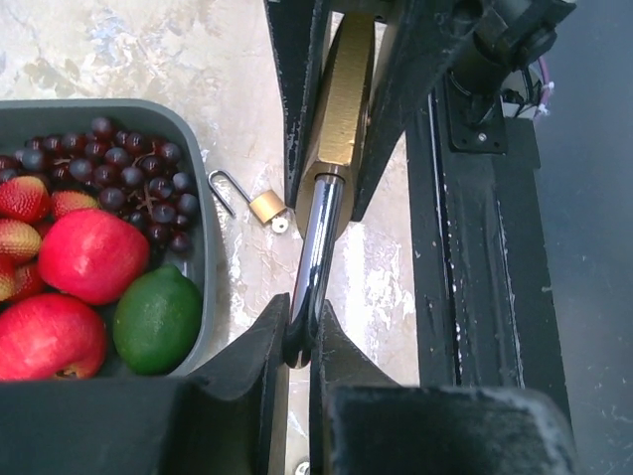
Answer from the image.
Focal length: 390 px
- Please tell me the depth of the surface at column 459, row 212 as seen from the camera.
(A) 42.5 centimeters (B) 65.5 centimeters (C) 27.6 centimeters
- A
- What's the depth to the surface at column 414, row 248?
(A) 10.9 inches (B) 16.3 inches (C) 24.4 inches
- B
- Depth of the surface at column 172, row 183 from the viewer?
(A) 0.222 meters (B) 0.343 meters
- B
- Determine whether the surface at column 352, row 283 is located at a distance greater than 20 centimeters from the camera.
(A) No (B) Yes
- B
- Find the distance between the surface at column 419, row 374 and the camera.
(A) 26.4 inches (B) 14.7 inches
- B
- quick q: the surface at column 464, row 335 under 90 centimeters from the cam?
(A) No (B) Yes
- B
